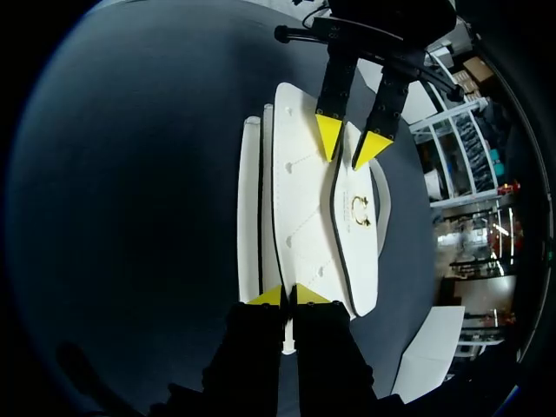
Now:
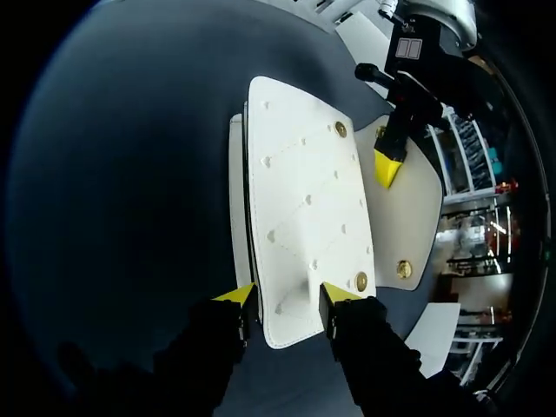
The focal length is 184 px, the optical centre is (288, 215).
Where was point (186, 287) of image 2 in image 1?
[190, 290]
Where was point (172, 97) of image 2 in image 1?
[177, 99]
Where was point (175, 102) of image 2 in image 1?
[180, 104]
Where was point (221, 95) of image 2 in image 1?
[226, 98]
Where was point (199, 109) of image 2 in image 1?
[204, 112]
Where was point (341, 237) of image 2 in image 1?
[347, 239]
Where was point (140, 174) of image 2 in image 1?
[144, 174]
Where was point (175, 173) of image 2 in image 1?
[180, 174]
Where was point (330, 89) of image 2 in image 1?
hidden
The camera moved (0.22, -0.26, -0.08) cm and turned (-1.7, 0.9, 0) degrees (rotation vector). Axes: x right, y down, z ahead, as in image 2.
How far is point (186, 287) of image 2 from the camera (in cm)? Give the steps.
In image 1: (190, 290)
Lens distortion: too large to triangulate
Depth: about 11.9 cm
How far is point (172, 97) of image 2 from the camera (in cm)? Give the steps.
In image 1: (177, 99)
Lens distortion: too large to triangulate
Depth: about 12.3 cm
